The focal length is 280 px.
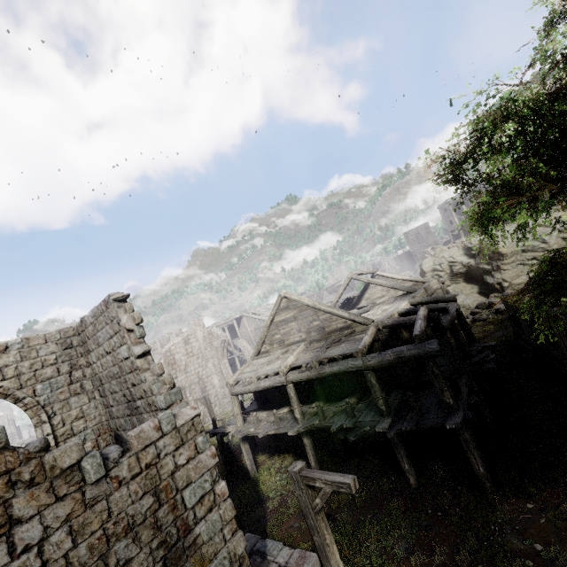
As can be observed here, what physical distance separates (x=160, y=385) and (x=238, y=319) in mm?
38591

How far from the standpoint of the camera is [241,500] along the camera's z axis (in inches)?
572

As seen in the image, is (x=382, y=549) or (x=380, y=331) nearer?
(x=382, y=549)

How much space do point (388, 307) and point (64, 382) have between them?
630 inches

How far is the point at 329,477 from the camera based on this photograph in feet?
17.1

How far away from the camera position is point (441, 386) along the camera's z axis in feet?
31.5

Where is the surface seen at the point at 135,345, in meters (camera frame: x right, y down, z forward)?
(-4.36, 1.81, 8.34)

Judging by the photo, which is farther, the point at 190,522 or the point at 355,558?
the point at 355,558

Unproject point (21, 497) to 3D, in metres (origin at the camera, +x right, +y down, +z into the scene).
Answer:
(-4.31, 3.53, 4.67)

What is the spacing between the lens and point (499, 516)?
7.98m

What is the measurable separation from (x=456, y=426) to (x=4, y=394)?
14055mm

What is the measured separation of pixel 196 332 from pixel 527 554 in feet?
103

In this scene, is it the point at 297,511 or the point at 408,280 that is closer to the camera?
the point at 297,511

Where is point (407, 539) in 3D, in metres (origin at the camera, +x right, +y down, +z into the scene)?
(3.77, 7.77, 8.59)

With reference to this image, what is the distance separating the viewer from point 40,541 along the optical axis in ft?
15.2

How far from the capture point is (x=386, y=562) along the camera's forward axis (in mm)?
8047

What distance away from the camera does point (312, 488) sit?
19.0 feet

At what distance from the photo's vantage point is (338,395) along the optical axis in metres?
14.6

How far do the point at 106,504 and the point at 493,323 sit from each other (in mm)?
26425

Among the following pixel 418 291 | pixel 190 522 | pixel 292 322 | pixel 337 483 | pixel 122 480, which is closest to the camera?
pixel 337 483

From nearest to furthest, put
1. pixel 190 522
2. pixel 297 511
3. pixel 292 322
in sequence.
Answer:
pixel 190 522 → pixel 297 511 → pixel 292 322

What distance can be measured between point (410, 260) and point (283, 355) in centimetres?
6597

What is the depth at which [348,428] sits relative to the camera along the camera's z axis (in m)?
11.9
